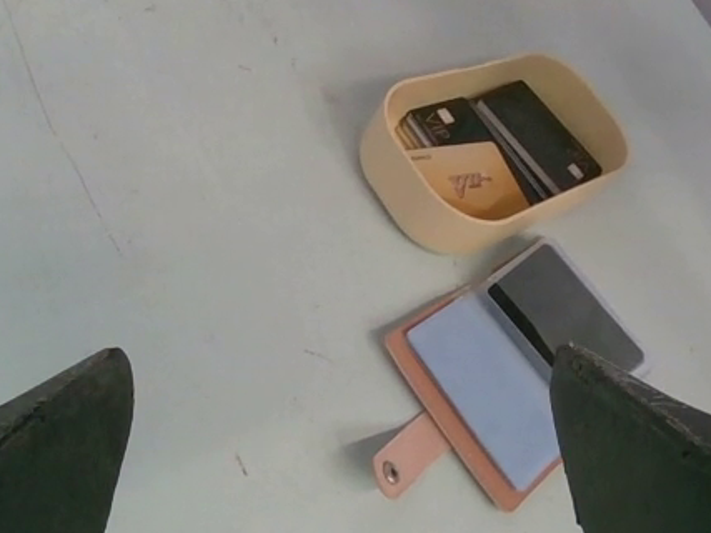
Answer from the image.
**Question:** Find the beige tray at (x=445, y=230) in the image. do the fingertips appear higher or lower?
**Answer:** lower

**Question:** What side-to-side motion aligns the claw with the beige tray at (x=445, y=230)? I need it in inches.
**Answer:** 2.1 in right

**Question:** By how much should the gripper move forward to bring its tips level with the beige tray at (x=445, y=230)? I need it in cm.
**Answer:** 18.5 cm

